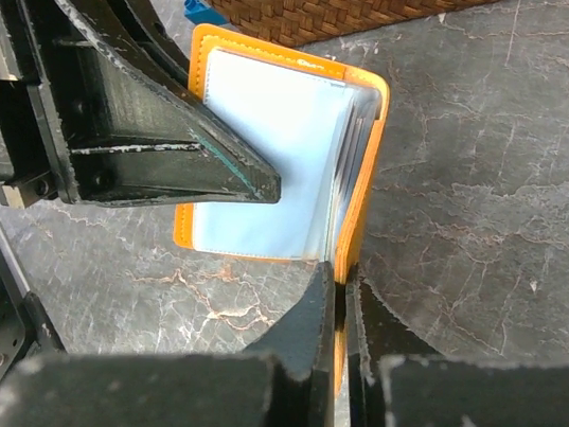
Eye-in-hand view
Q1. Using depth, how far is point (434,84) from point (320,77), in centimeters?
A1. 9.6 cm

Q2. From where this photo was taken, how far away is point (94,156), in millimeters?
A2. 195 mm

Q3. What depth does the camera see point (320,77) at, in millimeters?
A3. 172 mm

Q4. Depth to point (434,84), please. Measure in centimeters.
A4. 23.8 cm

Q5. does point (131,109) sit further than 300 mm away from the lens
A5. nope

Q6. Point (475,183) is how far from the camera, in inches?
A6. 8.2 in

